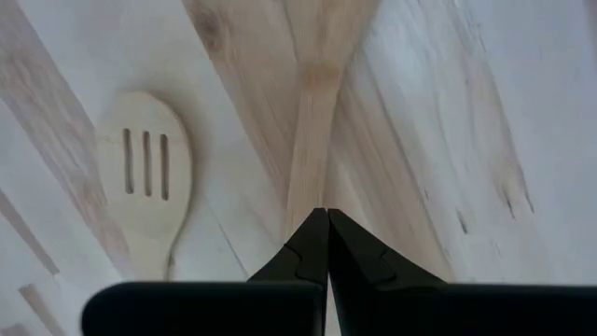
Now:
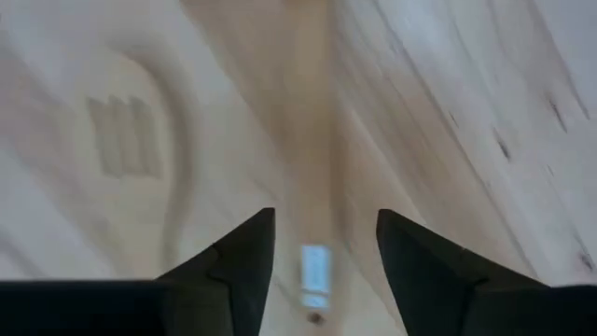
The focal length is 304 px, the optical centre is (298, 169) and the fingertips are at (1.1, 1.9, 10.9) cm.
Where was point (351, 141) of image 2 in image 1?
[338, 193]
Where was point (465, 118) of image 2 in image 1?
[436, 197]
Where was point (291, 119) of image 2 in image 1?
[291, 169]
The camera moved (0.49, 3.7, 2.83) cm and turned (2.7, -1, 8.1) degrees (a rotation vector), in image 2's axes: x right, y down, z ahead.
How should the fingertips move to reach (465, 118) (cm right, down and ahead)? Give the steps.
Same point in image 1: (436, 197)
Lens distortion: small
Without the rotation = (436, 197) rotated by (-2.7, 1, -8.1) degrees = (447, 191)
Shift in y = 191 - 118 = 73 px
Pixels from centre = 191 - 169 = 22 px
Depth = (focal length * move down - pixels from centre * move ahead) / shift = (304 * 3.7 - 22 * 2.83) / 73 = (1124.8 - 62.26) / 73 = 1062.54 / 73 = 14.6 cm
Right of the camera = (x - centre x) * depth / focal length = (465 - 298) * 14.6 / 304 = 8.0 cm
Down from the camera = (y - centre y) * depth / focal length = (118 - 169) * 14.6 / 304 = -2.4 cm
Offset = (right, down, depth) - fingertips = (8.0, -2.4, 14.6) - (1.1, 1.9, 10.9) = (6.9, -4.3, 3.7) cm
Between the fingers? no
